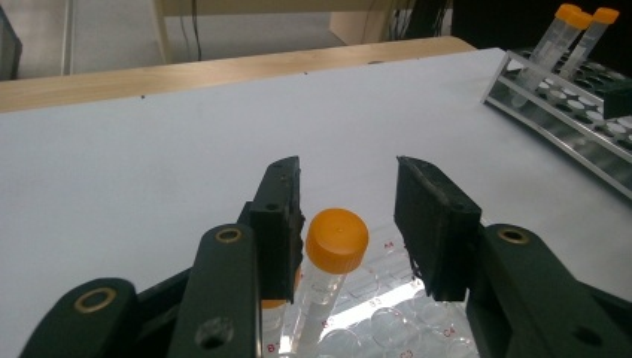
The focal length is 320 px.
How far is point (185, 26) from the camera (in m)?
1.472
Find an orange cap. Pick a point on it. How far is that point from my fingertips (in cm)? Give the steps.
Where the fingertips would meet: pixel (344, 184), depth ~ 11.2 cm
Orange cap: pixel (336, 242), depth ~ 10.7 cm
Forward = object depth - fingertip depth = 10.7 - 11.2 = -0.5 cm
Right of the fingertips ~ -0.3 cm
Down from the fingertips ~ 1.9 cm
Total distance = sqrt(forward**2 + right**2 + down**2) = sqrt((-0.5)**2 + (-0.3)**2 + 1.9**2) = 2.0 cm
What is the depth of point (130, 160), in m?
0.284
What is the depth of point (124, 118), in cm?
32.2
